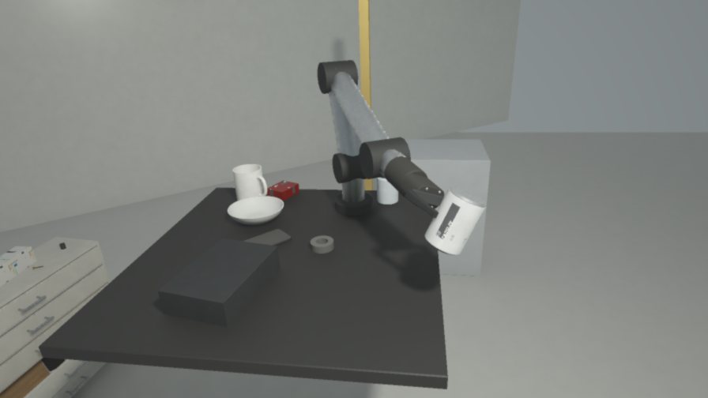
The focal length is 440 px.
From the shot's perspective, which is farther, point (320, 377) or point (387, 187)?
point (387, 187)

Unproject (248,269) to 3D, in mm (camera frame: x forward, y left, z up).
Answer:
(945, 226, -152)

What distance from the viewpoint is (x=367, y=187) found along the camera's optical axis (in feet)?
9.238

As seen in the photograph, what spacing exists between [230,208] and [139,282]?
1.145 feet

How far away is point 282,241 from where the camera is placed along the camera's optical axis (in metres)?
1.162

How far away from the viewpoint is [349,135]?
1265 millimetres

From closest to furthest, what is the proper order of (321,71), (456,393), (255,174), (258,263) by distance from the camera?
1. (258,263)
2. (321,71)
3. (255,174)
4. (456,393)

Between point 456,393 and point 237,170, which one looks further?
point 456,393

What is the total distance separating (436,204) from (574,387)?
1441 mm

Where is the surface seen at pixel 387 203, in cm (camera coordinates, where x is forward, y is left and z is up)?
(136.1, -10.4, -1.3)

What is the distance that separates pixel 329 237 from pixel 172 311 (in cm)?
41.8

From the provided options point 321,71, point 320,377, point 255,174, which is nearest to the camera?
point 320,377

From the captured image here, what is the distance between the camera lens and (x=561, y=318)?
88.54 inches

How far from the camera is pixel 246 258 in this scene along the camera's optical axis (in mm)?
987

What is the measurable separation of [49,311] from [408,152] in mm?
1706

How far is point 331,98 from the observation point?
127.4 centimetres

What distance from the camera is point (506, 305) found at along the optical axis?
2364 millimetres

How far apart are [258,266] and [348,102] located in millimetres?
491

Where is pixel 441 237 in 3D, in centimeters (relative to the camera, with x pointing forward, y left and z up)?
(79.6, -15.8, -6.9)

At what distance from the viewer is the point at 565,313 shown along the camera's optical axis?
2.288m

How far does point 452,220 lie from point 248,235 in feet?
2.097

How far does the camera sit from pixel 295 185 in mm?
1474

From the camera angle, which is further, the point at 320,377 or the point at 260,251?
the point at 260,251
